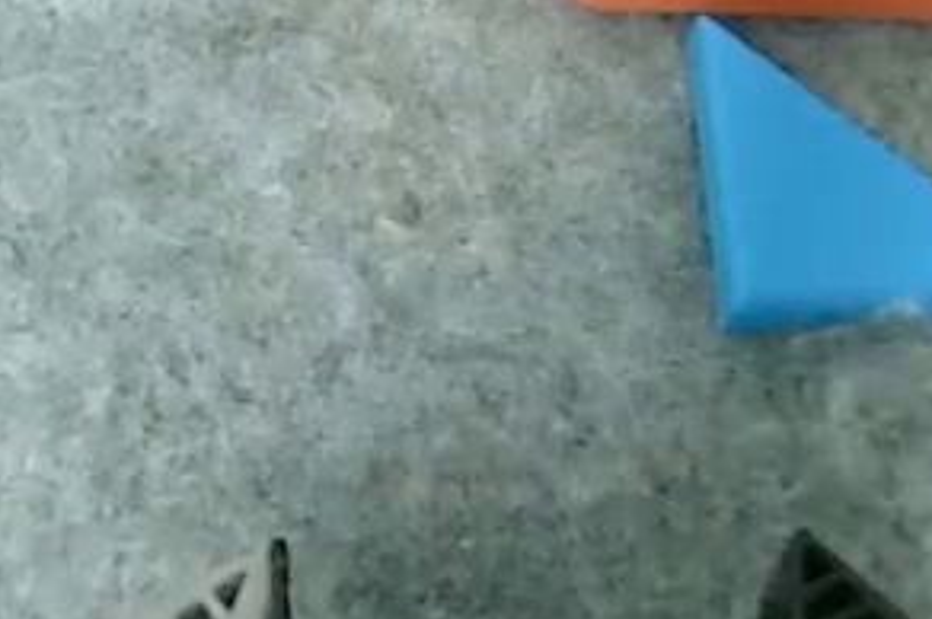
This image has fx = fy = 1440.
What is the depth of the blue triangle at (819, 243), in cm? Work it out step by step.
Physical size ~ 2.3 cm
Edge pixels: (753, 334), (889, 149)
Size in the image = sqrt((889 - 753)**2 + (334 - 149)**2) = 230 px
Depth = focal length * physical size / size in the image = 1440 * 2.3 / 230 = 14.4 cm
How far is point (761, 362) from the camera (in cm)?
15.3
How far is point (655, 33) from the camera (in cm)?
16.2
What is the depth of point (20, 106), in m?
0.162
